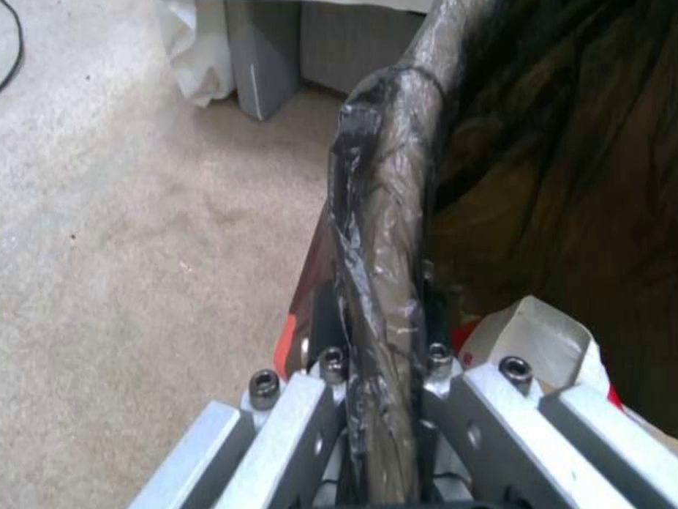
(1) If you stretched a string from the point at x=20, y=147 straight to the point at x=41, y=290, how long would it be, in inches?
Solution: 10.4 in
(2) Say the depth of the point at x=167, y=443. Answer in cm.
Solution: 35.6 cm
